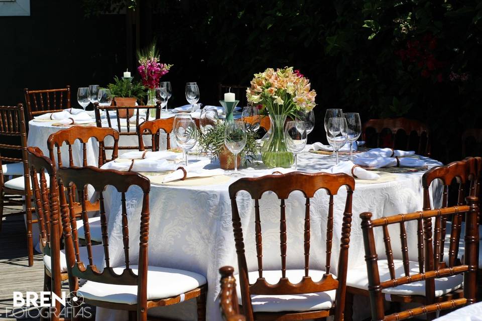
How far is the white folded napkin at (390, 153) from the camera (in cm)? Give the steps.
Endpoints: (360, 153), (415, 152)
Real size ≈ 27.8 cm
Apparent size = √((415 - 360)² + (153 - 152)²) = 55 px
Focal length ≈ 1090 px
Distance = focal length · real size / apparent size = 1090 · 27.8 / 55 = 550.9 cm
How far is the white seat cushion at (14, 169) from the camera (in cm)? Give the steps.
Endpoints: (2, 170), (23, 168)
Real size ≈ 17.0 cm
Apparent size = √((23 - 2)² + (170 - 168)²) = 21 px
Distance = focal length · real size / apparent size = 1090 · 17.0 / 21 = 882.4 cm
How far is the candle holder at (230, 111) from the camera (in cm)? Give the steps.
Endpoints: (226, 101), (226, 122)
Real size ≈ 10.6 cm
Apparent size = 122 - 101 = 21 px
Distance = focal length · real size / apparent size = 1090 · 10.6 / 21 = 550.2 cm
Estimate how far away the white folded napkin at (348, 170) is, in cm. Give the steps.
Endpoints: (328, 168), (379, 178)
Real size ≈ 22.5 cm
Apparent size = √((379 - 328)² + (178 - 168)²) = 52 px
Distance = focal length · real size / apparent size = 1090 · 22.5 / 52 = 471.6 cm
